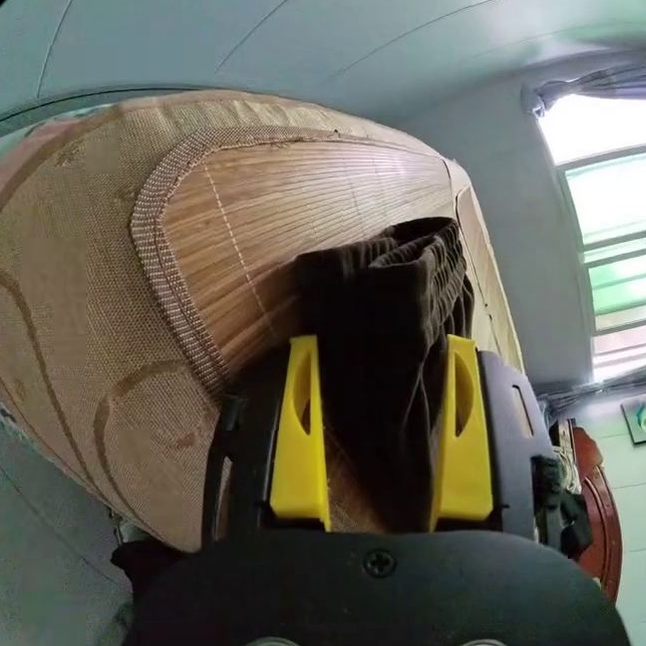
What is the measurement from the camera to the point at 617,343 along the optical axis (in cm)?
199.9

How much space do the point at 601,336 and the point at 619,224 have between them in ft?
4.187

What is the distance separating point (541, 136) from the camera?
5.189 feet

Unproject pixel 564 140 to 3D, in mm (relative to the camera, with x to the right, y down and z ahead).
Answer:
(1917, -1631, 1521)

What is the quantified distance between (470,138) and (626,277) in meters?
2.050

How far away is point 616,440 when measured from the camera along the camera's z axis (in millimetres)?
1674

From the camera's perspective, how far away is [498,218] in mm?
2042

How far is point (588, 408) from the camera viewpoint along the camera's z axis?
7.077 ft

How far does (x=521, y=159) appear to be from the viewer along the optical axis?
5.764 ft

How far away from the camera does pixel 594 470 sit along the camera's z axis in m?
1.575

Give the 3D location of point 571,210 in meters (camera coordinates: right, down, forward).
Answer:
(2.065, -1.048, 1.705)

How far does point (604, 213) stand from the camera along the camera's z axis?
1561 millimetres

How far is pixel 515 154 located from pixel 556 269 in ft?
3.594

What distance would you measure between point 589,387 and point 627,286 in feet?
3.948

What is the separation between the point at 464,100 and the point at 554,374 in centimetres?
285.5

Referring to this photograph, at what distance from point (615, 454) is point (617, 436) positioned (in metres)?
0.259

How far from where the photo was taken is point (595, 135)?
133.8cm

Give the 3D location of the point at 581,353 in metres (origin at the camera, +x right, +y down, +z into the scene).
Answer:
(2.662, 0.277, 2.114)
